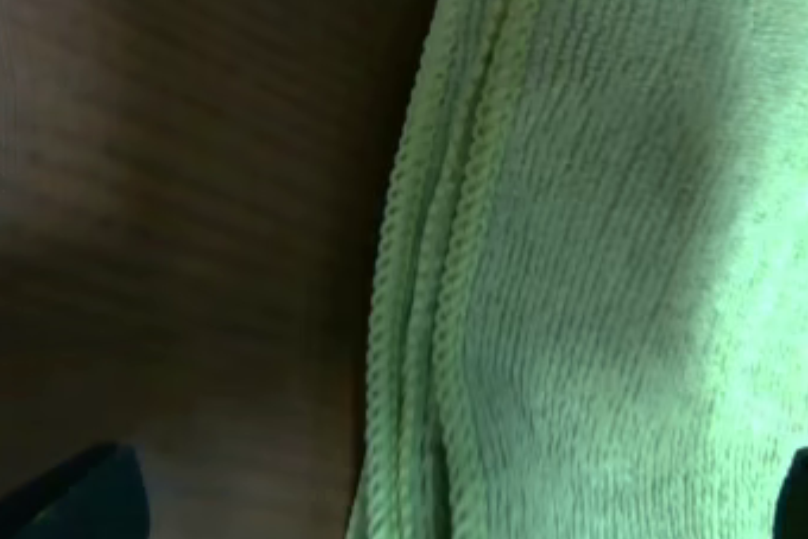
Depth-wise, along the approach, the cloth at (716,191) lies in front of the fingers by 6.2 centimetres.
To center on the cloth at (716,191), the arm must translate right.
